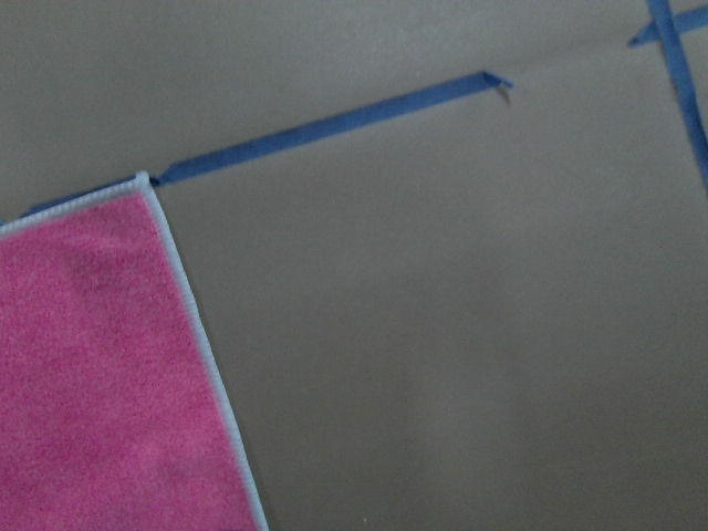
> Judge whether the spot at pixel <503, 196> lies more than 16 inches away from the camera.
no
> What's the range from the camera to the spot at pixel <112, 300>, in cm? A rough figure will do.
27 centimeters
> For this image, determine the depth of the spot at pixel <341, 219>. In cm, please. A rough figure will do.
27 centimeters
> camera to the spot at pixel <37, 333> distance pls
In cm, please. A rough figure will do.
27 centimeters
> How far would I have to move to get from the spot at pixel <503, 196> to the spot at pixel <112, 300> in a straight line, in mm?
213 millimeters
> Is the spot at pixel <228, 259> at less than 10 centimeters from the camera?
no
